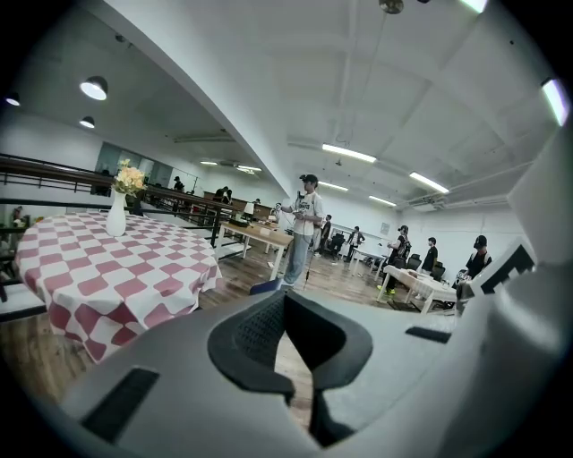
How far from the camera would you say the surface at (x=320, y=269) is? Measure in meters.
3.431 m

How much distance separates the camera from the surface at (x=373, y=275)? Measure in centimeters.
390.3 cm

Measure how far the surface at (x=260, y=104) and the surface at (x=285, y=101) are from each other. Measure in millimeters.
777 mm

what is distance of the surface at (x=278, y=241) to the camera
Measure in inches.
66.9 in

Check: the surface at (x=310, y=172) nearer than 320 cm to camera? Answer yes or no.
no

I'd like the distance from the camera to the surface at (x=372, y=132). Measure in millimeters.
2544 mm

